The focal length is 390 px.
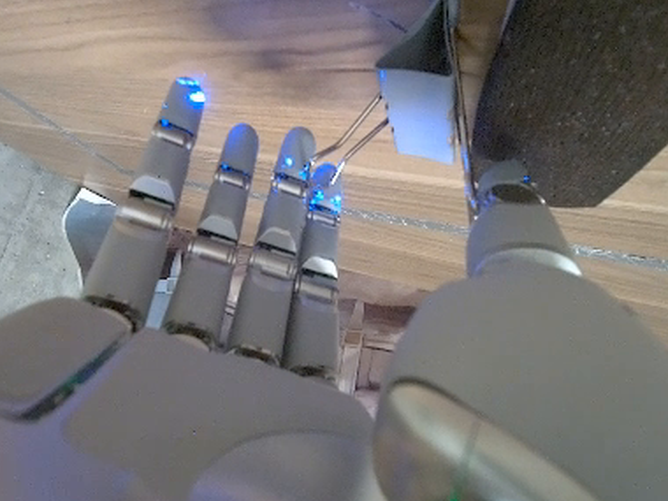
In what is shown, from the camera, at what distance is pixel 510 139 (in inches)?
5.48

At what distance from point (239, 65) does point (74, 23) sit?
0.319ft

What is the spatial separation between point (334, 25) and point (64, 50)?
18.8 centimetres

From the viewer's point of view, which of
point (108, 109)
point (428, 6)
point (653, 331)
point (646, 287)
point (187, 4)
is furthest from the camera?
point (653, 331)

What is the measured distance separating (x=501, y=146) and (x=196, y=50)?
15.3cm

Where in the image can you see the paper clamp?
[426,90]

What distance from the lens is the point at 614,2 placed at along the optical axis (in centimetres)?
9.4

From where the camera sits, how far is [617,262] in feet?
0.977

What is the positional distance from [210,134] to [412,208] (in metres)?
0.163

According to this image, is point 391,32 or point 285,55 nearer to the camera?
point 391,32

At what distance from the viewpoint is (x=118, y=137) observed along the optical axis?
1.160 ft

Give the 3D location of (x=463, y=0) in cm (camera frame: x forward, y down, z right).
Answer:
(13.6, -7.5, 4.1)

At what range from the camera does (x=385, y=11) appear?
149mm

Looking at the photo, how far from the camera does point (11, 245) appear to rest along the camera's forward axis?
1.819 ft

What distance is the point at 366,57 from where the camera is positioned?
0.172 meters

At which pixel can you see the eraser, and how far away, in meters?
(661, 55), 0.100 meters

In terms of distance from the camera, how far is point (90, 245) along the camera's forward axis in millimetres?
660

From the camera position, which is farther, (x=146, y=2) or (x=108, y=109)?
(x=108, y=109)

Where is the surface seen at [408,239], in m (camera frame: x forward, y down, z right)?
(0.387, -0.009, 0.069)
